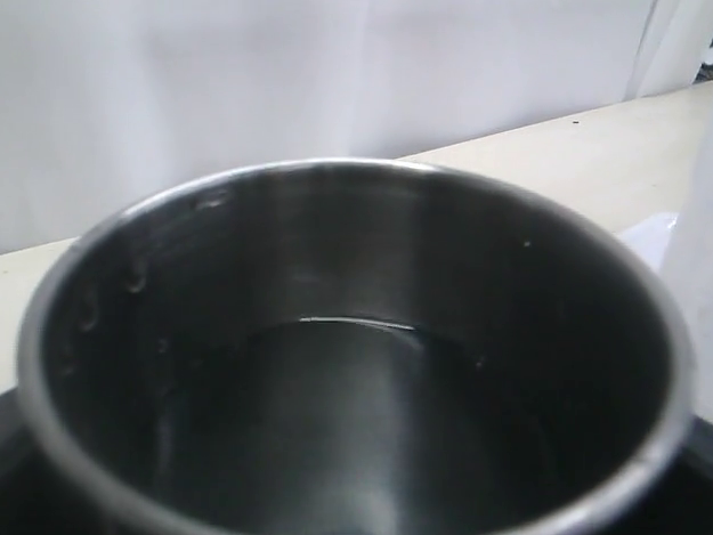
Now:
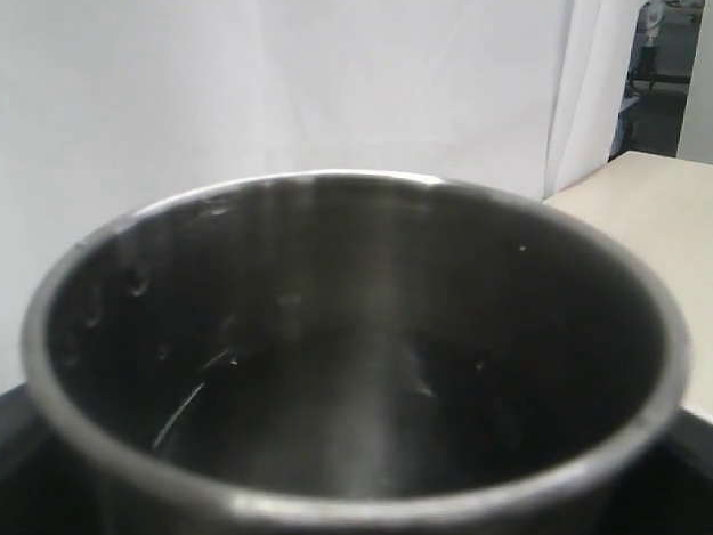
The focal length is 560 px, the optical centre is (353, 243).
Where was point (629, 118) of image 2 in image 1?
hidden
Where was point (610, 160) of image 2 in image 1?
[695, 83]
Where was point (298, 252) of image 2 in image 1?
moved
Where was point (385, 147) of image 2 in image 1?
out of view
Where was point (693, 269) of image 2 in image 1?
out of view
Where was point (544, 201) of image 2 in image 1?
[624, 103]
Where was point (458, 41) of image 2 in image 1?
out of view
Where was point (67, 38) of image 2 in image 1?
out of view
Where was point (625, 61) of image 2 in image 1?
out of view
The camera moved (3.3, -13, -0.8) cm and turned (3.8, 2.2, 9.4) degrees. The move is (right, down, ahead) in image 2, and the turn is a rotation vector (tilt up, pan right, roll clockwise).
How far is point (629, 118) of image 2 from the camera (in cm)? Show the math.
Same point in image 1: hidden, so can't triangulate
Depth ≈ 296.5 cm
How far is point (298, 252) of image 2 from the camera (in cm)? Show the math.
Same point in image 1: it moved, so can't triangulate
Depth ≈ 13.2 cm
